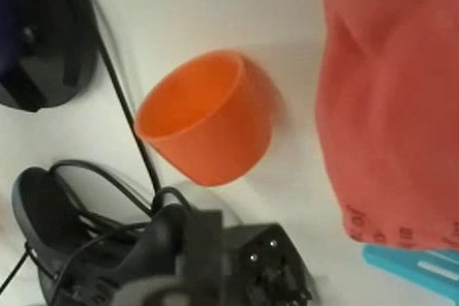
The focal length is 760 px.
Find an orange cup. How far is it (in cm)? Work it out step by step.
Pixel: (205, 111)
Endpoints: (167, 75), (262, 156)
Span in pixels = √((262 − 167)² + (156 − 75)²) = 125 px
True span ≈ 5.8 cm
Depth = focal length × true span ÷ span in pixels = 760 × 5.8 ÷ 125 = 35.3 cm
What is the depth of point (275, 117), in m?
0.36
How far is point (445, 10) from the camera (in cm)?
22.7
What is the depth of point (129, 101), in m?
0.42
